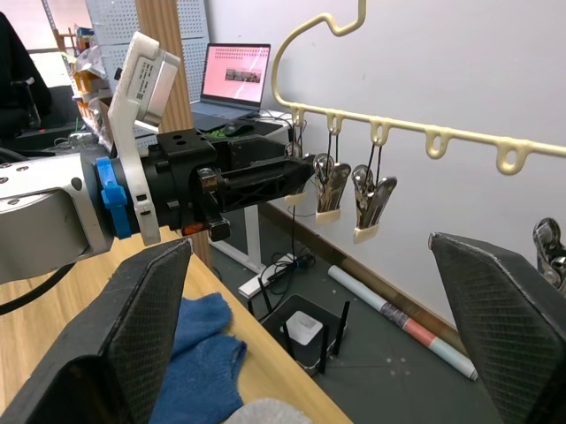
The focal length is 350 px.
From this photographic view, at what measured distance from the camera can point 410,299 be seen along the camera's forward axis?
45.42 inches

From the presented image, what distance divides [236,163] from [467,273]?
0.567 feet

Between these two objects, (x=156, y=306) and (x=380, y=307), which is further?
(x=380, y=307)

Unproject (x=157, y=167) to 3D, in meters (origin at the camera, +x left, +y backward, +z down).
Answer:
(0.072, -0.197, -0.025)

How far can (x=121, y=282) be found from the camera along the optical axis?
7.2 cm

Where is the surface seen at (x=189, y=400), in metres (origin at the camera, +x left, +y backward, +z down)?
(0.089, -0.323, 0.177)

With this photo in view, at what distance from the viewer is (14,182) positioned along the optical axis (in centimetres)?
17.7

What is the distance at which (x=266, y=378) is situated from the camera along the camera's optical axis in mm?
359

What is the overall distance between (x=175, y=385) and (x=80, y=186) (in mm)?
237

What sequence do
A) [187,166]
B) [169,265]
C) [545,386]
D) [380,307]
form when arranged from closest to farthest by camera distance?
1. [545,386]
2. [169,265]
3. [187,166]
4. [380,307]

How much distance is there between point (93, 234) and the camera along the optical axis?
7.53 inches

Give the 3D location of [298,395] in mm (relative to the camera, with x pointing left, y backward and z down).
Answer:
(-14, -343, 183)

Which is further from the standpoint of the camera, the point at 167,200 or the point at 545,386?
the point at 167,200

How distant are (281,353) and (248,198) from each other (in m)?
0.236

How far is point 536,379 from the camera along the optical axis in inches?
2.47

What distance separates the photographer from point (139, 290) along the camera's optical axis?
0.230 ft

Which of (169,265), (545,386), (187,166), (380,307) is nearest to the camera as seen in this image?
(545,386)

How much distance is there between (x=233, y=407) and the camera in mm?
325

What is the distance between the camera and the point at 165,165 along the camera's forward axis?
19.9 cm

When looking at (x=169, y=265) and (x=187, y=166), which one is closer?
(x=169, y=265)

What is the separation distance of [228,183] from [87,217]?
82 mm

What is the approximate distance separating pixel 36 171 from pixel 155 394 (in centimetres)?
17.0

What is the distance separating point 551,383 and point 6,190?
219mm
